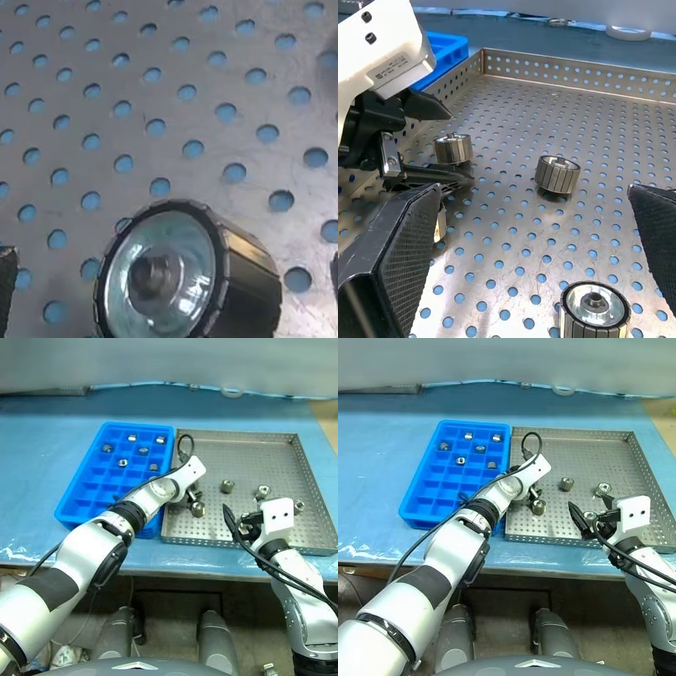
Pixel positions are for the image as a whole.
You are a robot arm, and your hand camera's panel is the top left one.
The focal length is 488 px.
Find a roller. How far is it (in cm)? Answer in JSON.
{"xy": [187, 290], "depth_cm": 9.3}
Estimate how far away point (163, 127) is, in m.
0.150
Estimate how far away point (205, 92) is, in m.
0.150
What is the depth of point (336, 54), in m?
0.141
